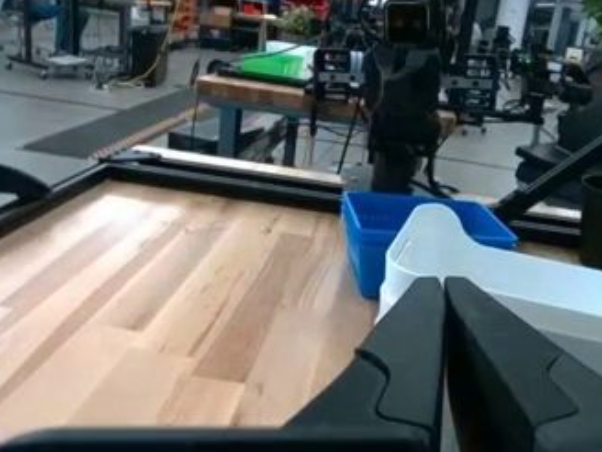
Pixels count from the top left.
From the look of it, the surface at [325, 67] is 180.6 cm from the camera.
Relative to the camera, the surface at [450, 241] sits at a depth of 42.1 cm.
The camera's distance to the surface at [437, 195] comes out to 77.3 cm.
